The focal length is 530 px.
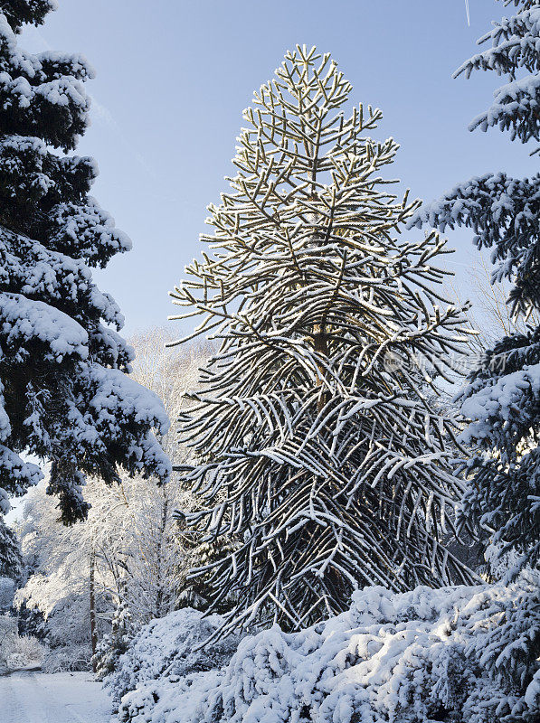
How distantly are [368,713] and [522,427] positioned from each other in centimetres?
161

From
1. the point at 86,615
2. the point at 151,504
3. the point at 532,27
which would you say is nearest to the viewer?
the point at 532,27

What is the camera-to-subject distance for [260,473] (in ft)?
17.4

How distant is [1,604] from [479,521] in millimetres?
35474

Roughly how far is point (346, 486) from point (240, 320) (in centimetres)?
182

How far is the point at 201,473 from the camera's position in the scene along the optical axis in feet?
17.7

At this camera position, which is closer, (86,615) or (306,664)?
(306,664)

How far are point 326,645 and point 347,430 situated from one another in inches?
99.5

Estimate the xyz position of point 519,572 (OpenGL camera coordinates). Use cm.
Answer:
(132, -112, -280)

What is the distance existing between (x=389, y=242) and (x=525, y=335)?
270cm

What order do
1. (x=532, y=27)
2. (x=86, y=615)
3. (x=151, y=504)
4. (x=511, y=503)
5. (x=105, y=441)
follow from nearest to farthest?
(x=511, y=503), (x=532, y=27), (x=105, y=441), (x=151, y=504), (x=86, y=615)

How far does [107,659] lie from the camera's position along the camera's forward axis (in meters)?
12.7

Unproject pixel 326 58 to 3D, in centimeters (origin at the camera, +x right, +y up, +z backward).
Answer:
(73, 387, -674)

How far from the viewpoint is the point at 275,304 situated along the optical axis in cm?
537

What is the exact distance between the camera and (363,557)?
466cm

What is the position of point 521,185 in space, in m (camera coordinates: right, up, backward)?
(1.61, 1.13, -3.39)

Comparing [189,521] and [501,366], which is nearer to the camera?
[501,366]

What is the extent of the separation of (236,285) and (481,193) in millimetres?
2992

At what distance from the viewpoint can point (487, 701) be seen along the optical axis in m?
2.48

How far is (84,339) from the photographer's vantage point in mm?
5910

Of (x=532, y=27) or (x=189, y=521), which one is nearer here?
(x=532, y=27)

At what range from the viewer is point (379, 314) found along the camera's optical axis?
5.04 m

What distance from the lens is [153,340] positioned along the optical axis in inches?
762
